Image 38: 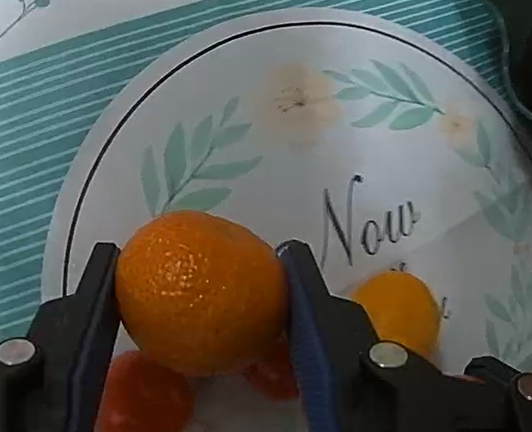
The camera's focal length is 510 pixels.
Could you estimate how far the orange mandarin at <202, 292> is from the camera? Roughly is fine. 10 centimetres.
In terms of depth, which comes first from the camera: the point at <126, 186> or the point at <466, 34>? The point at <126, 186>.
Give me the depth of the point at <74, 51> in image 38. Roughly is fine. 15 centimetres.
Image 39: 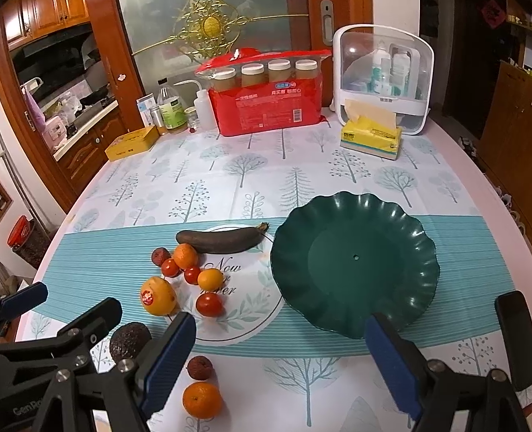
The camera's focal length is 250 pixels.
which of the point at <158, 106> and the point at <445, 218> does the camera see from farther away The point at <158, 106>.
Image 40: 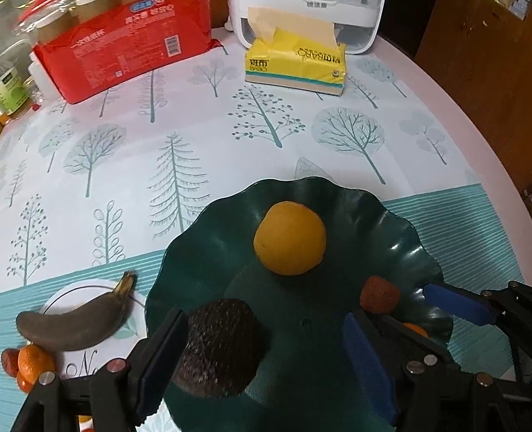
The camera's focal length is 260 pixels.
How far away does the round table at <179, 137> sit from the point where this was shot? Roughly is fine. 29 centimetres.
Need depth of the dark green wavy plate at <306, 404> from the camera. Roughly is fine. 15 centimetres.
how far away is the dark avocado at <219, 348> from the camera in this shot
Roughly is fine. 13 centimetres.
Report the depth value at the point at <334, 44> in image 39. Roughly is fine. 48 centimetres.
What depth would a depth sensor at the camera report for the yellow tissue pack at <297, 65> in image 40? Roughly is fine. 30 centimetres.
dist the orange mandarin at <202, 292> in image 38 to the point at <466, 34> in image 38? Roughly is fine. 17 centimetres.
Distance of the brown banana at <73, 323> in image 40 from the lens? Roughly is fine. 16 centimetres.
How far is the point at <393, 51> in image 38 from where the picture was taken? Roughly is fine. 19 centimetres.
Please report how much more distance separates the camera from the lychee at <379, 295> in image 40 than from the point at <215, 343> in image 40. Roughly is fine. 3 centimetres.
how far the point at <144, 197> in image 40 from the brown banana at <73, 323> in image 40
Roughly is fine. 14 centimetres.
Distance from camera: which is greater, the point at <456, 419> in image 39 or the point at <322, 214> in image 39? The point at <322, 214> in image 39.
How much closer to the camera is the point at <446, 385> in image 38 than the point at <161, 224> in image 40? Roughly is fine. 15 centimetres.
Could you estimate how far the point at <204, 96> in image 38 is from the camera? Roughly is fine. 16 centimetres.
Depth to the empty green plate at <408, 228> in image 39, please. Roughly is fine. 34 centimetres.
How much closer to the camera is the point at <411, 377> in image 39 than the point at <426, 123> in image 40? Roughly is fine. 26 centimetres.
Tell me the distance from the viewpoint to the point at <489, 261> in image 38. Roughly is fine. 18 centimetres.
